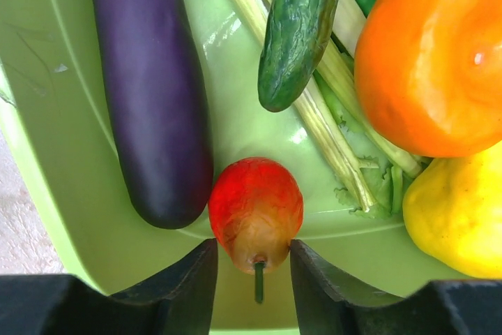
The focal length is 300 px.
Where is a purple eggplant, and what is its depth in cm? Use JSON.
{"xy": [153, 72], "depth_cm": 14.0}
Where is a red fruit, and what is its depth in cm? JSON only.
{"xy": [255, 200], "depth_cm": 15.3}
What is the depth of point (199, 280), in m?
0.09
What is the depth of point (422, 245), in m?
0.17
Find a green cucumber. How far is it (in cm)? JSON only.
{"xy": [300, 19], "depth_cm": 11.5}
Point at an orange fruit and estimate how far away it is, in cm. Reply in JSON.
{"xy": [452, 54], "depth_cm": 11.1}
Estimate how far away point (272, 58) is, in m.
0.12
